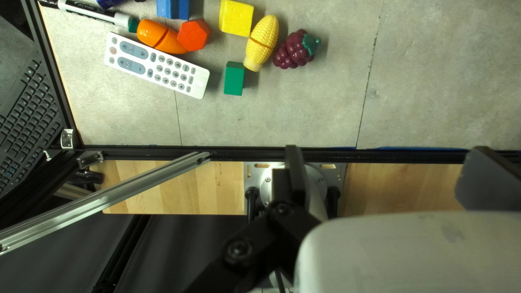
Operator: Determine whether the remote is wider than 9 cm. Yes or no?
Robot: No.
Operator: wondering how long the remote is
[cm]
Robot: 14.9 cm.
